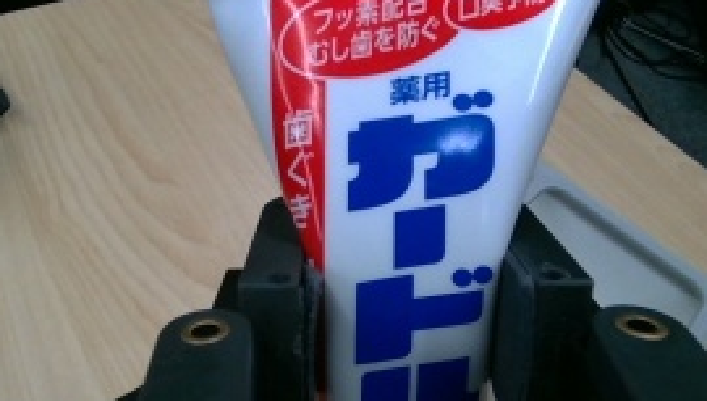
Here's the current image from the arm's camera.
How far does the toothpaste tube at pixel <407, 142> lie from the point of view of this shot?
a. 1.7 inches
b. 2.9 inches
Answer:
b
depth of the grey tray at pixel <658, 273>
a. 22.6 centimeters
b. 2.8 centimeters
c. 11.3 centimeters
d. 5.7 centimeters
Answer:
a
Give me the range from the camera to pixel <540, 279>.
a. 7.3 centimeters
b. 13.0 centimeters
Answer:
a
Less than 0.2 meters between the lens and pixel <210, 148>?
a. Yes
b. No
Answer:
b
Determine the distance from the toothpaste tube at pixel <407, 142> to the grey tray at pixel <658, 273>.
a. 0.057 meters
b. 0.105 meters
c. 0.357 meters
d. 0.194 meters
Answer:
d
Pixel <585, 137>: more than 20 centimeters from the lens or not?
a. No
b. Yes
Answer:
b
